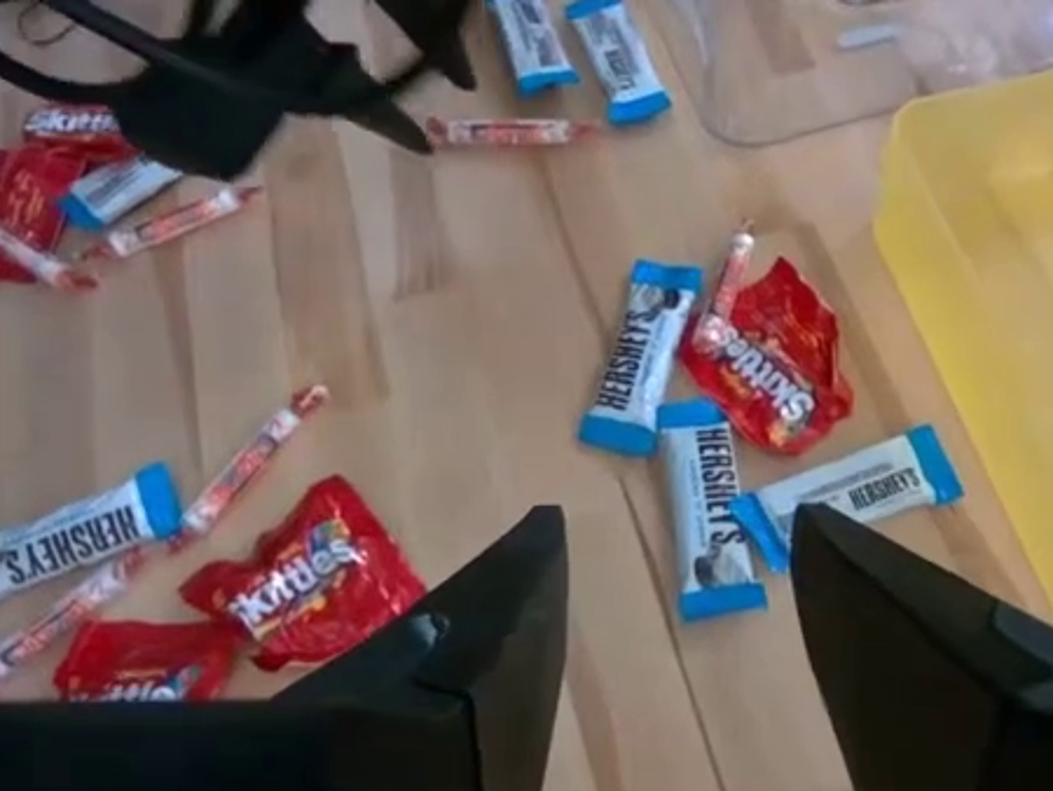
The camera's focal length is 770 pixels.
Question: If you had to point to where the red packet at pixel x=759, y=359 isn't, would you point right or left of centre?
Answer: left

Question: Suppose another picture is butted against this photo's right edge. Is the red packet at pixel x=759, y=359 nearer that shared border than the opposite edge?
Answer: yes

